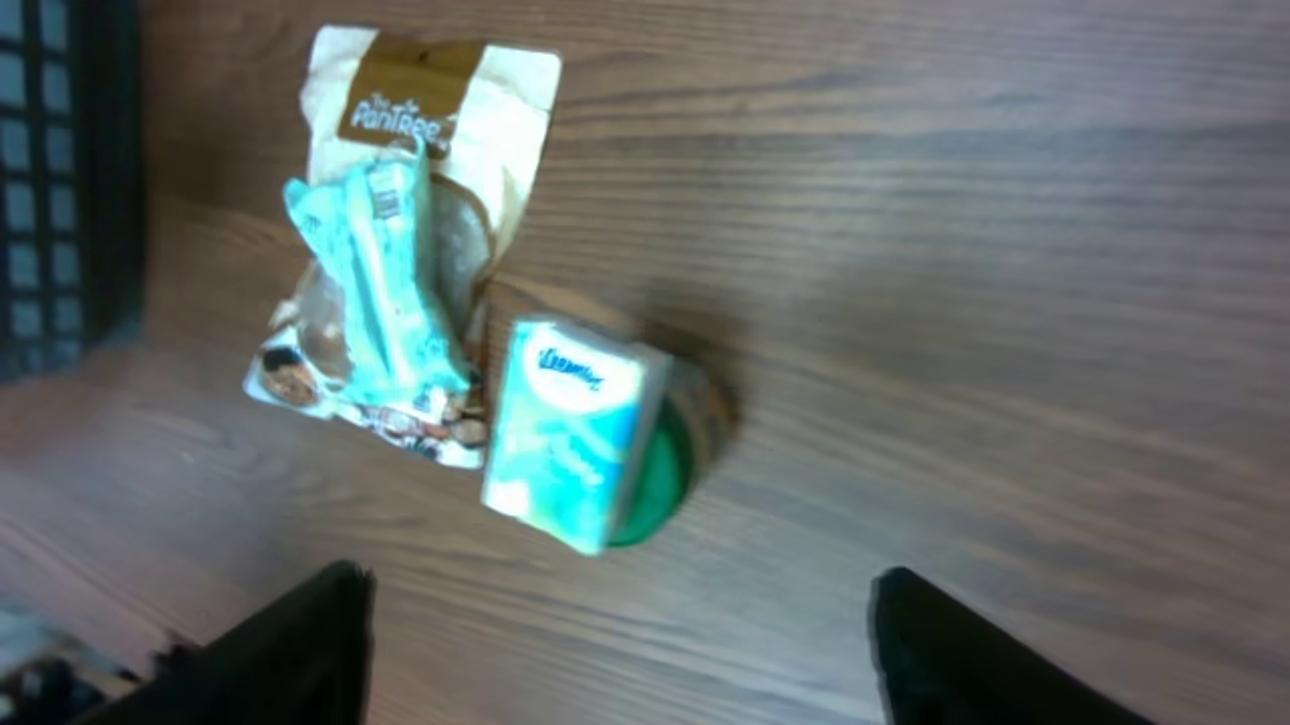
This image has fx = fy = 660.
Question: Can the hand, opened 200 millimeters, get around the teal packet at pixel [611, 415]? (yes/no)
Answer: Yes.

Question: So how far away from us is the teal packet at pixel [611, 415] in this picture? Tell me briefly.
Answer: Maybe 219 millimeters.

